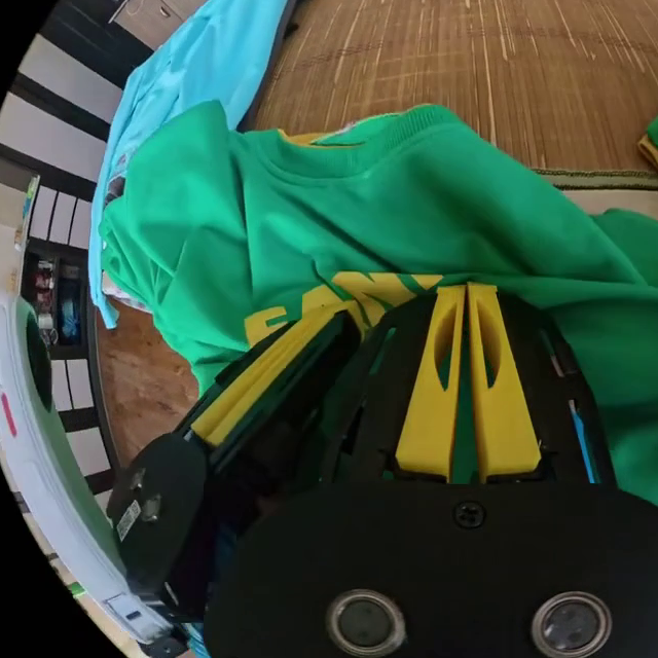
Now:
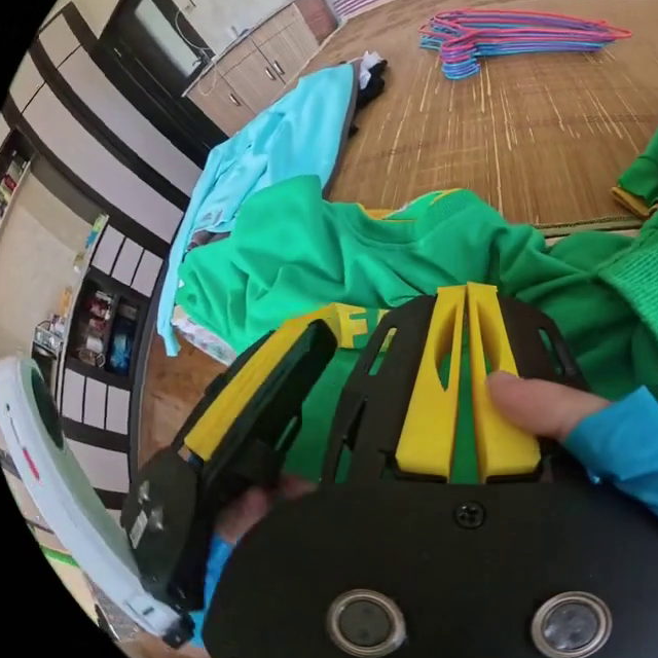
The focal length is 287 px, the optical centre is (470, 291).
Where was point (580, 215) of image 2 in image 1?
[597, 163]
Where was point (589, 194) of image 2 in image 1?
[608, 136]
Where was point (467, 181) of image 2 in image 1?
[445, 96]
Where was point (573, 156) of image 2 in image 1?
[587, 82]
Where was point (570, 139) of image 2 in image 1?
[583, 59]
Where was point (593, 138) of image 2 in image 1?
[611, 64]
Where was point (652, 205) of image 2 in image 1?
out of view
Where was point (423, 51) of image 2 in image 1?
out of view
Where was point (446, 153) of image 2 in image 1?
[417, 56]
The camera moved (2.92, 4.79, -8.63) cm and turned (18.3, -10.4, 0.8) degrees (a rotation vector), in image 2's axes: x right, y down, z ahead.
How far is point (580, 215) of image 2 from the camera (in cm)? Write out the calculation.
In image 1: (597, 163)
Lens distortion: too large to triangulate
Depth by eye ≈ 33.0 cm
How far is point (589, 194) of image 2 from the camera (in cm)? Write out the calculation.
In image 1: (608, 136)
Lens distortion: too large to triangulate
Depth by eye ≈ 34.0 cm
